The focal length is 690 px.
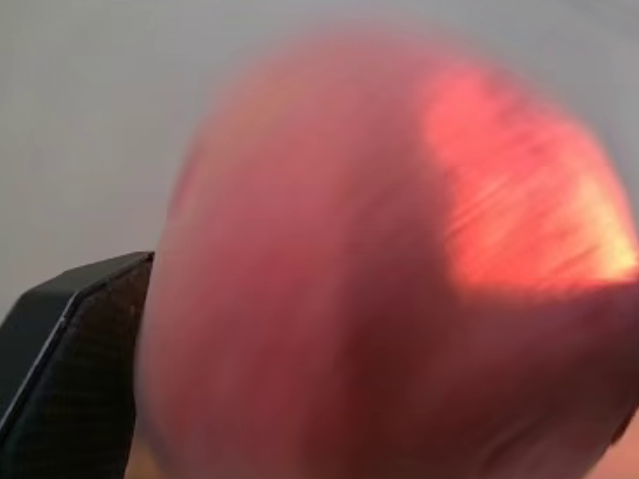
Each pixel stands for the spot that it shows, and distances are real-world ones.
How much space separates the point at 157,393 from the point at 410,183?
0.119ft

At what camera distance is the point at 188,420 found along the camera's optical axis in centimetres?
7.4

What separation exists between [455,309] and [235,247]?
25 millimetres

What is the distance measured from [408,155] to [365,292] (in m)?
0.017

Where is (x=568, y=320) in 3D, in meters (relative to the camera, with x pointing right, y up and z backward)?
(0.028, -0.009, -0.076)

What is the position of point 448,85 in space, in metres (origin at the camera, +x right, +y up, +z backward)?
(0.016, 0.019, -0.084)

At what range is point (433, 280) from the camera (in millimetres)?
72

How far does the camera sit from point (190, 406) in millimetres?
74

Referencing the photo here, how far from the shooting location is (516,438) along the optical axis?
74mm

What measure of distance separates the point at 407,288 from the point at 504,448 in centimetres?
2.1

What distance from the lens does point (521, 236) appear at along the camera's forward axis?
0.254 ft

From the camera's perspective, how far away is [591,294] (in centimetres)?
7.8

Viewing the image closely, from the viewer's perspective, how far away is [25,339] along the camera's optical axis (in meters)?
0.068

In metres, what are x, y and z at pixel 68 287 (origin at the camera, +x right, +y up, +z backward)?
(-0.027, -0.005, -0.074)

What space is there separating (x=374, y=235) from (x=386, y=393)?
0.054 ft

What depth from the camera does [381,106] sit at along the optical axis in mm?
79

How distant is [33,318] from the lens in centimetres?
7.1

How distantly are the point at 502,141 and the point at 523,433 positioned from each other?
3.4 centimetres
